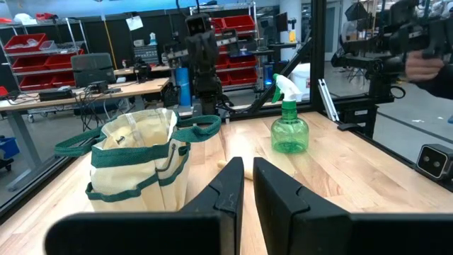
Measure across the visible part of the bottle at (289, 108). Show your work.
Actual span ≈ 16.1 cm
Edges: (289, 80), (289, 153)
Apparent span = 153 − 80 = 73 px
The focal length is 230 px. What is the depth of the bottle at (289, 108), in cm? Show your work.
Distance = focal length × actual span ÷ apparent span = 230 × 16.1 ÷ 73 = 50.7 cm
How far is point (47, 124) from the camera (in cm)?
380.9
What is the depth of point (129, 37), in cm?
429.0
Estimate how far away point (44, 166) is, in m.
2.45
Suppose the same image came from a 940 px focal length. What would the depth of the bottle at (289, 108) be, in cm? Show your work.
Distance = focal length × actual span ÷ apparent span = 940 × 16.1 ÷ 73 = 207.3 cm
